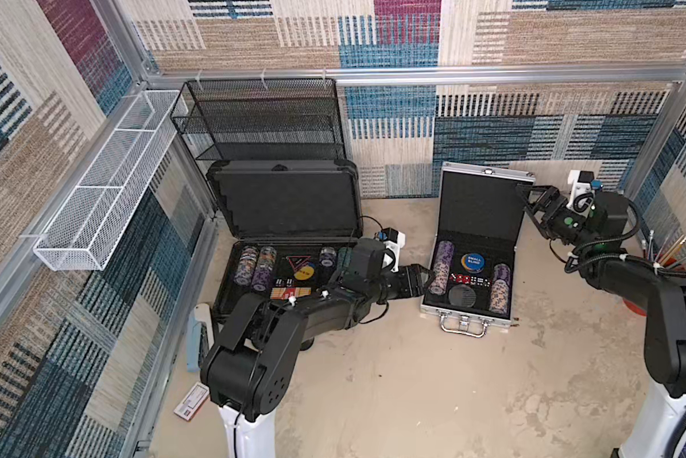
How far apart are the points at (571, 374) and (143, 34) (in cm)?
112.4
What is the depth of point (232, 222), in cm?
104.5
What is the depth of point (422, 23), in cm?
88.4
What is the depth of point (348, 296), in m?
0.74
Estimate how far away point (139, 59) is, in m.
0.91
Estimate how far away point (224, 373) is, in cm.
52.1
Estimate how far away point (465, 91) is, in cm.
102.1
